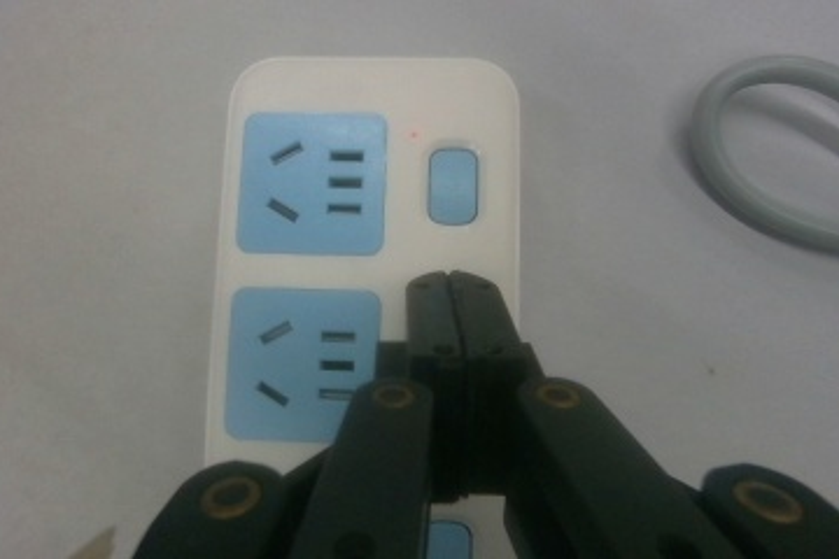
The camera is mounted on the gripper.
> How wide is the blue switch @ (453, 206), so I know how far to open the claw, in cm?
1.1 cm
